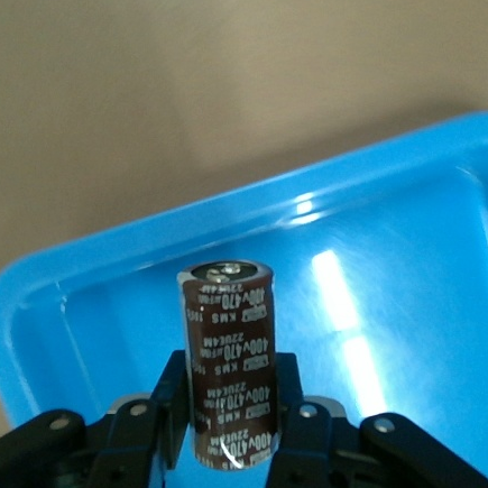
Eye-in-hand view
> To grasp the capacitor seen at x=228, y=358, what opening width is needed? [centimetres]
2.7 centimetres.
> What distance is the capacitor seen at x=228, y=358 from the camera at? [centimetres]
12.7 centimetres.
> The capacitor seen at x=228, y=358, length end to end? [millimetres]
63 millimetres.
